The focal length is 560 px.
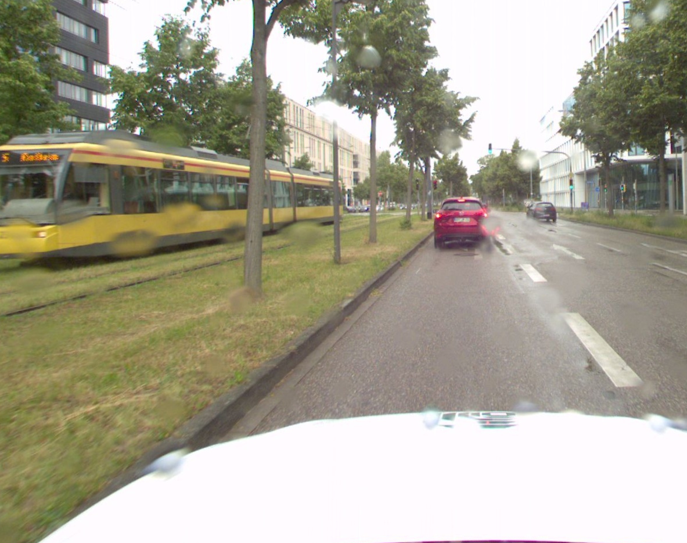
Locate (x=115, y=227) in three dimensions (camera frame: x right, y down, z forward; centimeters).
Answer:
(-558, -121, 1590)

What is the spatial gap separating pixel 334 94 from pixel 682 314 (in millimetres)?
10760

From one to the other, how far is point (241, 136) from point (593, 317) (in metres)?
33.0

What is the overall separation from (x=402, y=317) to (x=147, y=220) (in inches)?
452

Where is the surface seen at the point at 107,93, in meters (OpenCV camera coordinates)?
(-10.38, -8.11, 27.61)

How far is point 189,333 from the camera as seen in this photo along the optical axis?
649cm

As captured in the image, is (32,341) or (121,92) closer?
(32,341)

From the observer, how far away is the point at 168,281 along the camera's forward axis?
11757 millimetres

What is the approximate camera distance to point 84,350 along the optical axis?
21.0 feet

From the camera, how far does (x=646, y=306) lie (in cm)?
726

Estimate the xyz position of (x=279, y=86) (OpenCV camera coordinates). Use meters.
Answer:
(-3.95, -12.01, 37.53)

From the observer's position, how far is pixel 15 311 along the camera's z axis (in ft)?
29.3

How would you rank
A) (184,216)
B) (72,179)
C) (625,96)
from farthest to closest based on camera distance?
(625,96) > (184,216) > (72,179)

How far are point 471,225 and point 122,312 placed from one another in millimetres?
10993

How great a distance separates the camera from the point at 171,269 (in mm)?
13652

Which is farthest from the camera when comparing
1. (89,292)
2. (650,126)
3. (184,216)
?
(650,126)

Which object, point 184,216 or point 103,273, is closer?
point 103,273

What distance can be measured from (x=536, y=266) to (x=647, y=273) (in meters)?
2.62

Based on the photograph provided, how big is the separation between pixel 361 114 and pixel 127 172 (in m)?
6.60

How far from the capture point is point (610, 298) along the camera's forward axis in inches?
312

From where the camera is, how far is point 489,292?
8911 millimetres

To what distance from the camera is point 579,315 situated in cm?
699

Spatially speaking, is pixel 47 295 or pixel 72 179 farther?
pixel 72 179
